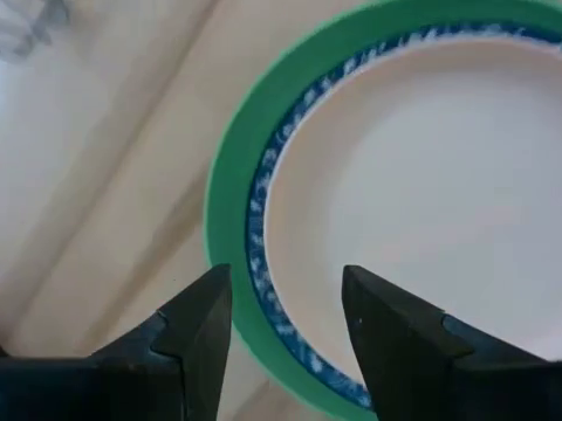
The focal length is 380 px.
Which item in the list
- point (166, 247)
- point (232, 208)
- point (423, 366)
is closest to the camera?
point (423, 366)

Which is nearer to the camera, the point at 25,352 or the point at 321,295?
the point at 321,295

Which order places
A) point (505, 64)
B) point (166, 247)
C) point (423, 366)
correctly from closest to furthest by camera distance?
point (423, 366), point (505, 64), point (166, 247)

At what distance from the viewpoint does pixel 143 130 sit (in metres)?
0.268

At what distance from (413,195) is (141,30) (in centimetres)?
21.2

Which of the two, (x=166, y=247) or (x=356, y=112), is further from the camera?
(x=166, y=247)

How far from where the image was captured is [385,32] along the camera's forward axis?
201 millimetres

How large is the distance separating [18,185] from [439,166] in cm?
30.5

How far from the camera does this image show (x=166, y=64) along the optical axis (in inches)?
10.18

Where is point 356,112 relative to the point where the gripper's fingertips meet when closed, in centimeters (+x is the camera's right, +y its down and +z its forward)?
(3.6, -7.0, 8.7)

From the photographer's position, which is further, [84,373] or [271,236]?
[271,236]

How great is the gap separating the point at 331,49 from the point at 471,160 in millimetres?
92

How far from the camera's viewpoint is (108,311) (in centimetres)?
29.2

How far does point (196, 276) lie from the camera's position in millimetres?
277

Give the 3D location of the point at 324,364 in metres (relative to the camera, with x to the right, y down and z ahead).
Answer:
(0.024, 0.086, 0.213)

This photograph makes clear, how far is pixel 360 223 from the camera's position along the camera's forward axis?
20.9 centimetres

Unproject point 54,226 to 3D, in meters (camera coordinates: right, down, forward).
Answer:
(-0.181, 0.013, 0.289)

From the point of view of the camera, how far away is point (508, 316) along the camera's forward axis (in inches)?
7.81

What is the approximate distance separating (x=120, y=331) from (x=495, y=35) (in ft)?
1.023

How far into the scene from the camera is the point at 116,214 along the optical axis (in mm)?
280

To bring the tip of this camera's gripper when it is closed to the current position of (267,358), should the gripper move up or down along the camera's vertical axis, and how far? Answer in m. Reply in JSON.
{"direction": "down", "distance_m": 0.072}

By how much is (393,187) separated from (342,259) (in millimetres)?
47

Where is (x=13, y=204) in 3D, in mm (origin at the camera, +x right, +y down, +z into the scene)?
(-218, -5, 292)

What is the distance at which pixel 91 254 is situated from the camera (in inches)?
11.31

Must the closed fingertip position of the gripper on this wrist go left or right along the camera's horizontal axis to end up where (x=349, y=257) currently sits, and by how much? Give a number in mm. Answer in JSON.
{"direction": "right", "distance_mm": 35}

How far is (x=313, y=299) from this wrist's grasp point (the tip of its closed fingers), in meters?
0.105

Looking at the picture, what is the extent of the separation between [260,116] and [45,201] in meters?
0.196
